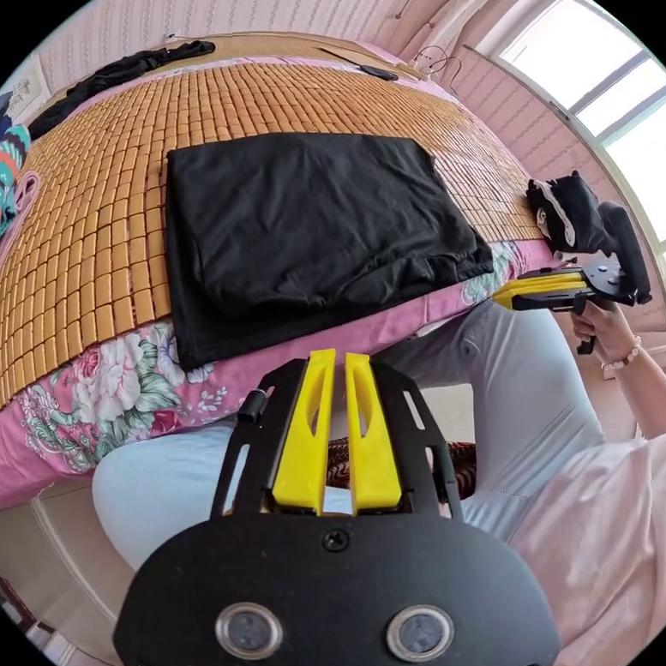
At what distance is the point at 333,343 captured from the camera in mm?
283

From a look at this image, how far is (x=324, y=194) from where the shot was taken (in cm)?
30.1

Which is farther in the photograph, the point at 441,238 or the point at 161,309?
the point at 441,238

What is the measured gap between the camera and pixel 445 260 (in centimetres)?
31.0

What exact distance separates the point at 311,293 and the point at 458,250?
0.241m

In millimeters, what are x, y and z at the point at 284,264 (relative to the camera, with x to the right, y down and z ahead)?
(-53, -75, 255)

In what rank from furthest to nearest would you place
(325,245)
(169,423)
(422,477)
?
(325,245) > (169,423) > (422,477)

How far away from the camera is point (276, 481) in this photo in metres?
0.061

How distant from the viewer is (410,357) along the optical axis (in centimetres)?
47.8

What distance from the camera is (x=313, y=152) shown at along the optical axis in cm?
31.3

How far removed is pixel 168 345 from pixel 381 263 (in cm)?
25.7

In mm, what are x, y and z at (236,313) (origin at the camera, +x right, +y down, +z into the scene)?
(-92, -19, 219)

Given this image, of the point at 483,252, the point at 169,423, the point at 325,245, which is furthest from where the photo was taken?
the point at 483,252

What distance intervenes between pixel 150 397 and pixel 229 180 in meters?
0.271

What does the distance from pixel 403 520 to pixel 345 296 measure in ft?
0.750

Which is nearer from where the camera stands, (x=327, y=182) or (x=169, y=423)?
(x=169, y=423)

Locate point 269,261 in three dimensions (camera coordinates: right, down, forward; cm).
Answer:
(-6.8, -7.7, 25.0)

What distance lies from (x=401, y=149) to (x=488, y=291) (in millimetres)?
317

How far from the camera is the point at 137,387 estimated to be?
7.45 inches

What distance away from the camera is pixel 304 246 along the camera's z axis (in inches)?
10.62

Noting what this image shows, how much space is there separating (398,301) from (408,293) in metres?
0.018

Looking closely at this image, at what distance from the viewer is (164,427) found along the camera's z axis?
203mm

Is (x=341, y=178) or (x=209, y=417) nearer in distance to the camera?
(x=209, y=417)
